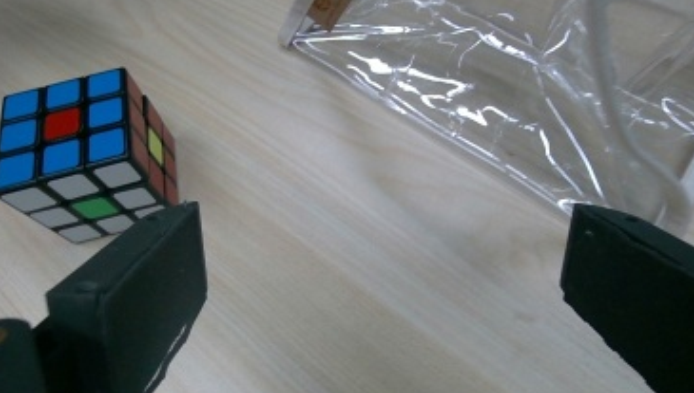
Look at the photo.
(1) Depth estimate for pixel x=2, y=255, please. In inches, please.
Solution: 8.3
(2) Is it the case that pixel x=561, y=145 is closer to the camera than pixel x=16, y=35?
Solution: Yes.
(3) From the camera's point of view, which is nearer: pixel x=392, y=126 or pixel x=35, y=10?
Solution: pixel x=392, y=126
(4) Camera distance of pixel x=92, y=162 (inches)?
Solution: 6.6
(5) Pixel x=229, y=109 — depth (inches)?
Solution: 9.9
